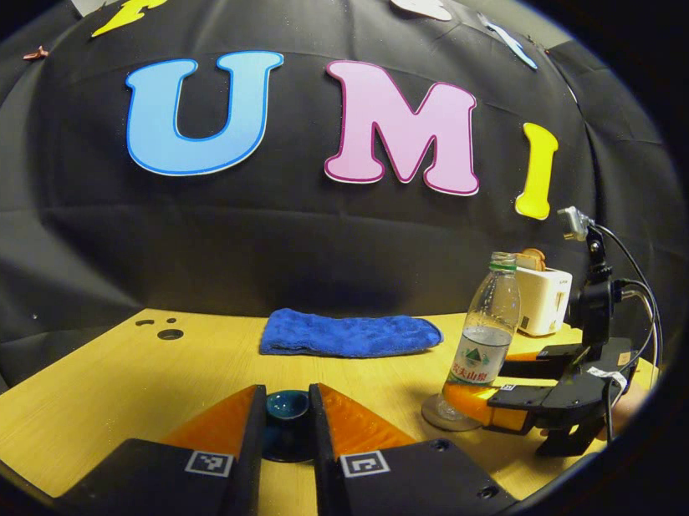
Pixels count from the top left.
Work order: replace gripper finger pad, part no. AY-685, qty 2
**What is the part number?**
AY-685

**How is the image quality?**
The scene is well lit and fairly sharp, with strong fisheye distortion and dark corners.

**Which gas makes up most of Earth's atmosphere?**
Nitrogen makes up most of Earth's atmosphere.

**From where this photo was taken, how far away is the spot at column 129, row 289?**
19.6 in

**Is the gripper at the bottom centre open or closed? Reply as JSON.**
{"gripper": "closed"}

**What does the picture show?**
A gripper with orange-and-black fingers holds a dark teal object over a wooden table with a folded blue cloth, while a second gripper at the right grasps a clear bottle in front of a black backdrop with colourful letters.

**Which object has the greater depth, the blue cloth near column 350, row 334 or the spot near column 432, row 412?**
the blue cloth

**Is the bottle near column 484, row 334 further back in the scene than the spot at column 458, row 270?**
no

